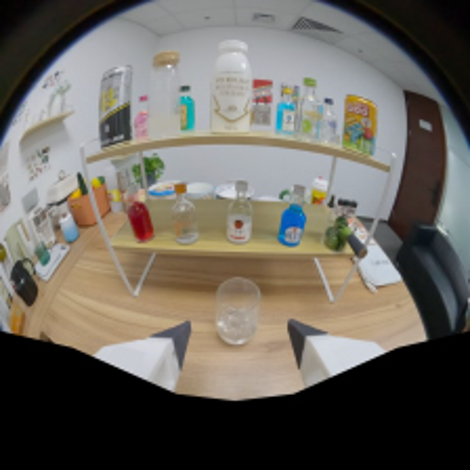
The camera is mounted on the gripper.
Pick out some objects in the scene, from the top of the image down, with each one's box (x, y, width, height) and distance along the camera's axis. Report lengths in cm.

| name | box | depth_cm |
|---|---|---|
| clear glass bottle | [296, 78, 27, 65] | 17.2 |
| clear glass bottle | [277, 86, 19, 48] | 25.5 |
| clear glass bottle | [180, 86, 15, 44] | 26.1 |
| small pink bottle | [134, 94, 15, 47] | 26.7 |
| yellow beverage can | [342, 94, 36, 61] | 17.4 |
| clear glass bottle | [319, 99, 21, 46] | 27.4 |
| two-tier shelf rack | [80, 132, 317, 170] | 38.6 |
| white bottle | [103, 162, 21, 50] | 67.1 |
| clear glass bottle | [227, 180, 25, 63] | 26.4 |
| clear glass bottle | [172, 183, 27, 60] | 26.1 |
| clear glass bottle | [279, 185, 27, 63] | 27.1 |
| clear glass bottle | [128, 185, 25, 56] | 26.3 |
| clear drinking glass | [216, 277, 44, 67] | 30.3 |

